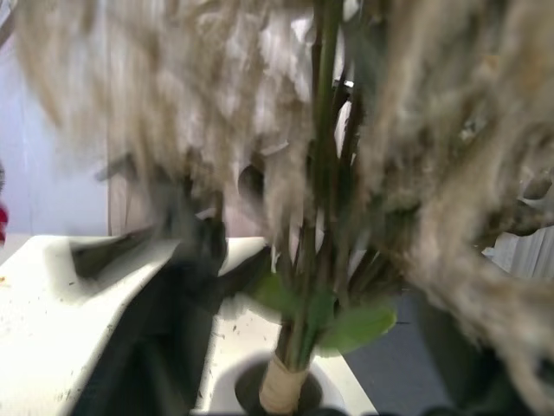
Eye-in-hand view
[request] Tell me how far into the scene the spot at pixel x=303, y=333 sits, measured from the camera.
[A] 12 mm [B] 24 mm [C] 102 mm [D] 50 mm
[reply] C
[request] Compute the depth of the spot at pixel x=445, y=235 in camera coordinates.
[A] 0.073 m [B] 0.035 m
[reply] A
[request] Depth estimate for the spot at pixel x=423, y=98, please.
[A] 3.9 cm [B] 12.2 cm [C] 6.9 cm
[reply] C
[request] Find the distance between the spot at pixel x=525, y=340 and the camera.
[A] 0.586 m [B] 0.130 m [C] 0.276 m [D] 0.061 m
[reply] D
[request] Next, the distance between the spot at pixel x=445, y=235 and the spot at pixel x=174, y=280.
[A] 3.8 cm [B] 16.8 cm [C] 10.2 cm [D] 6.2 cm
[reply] D
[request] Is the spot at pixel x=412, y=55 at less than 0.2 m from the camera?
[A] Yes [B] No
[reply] A
